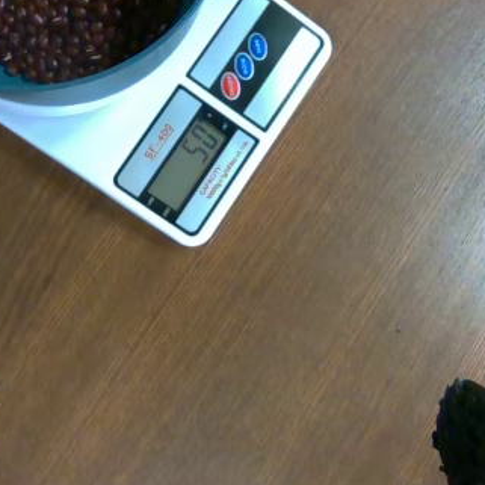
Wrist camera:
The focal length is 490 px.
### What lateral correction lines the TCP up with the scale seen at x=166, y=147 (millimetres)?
30 millimetres left

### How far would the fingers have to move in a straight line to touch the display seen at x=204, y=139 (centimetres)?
20.3 centimetres

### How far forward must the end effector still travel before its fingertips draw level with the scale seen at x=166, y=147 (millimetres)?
197 millimetres

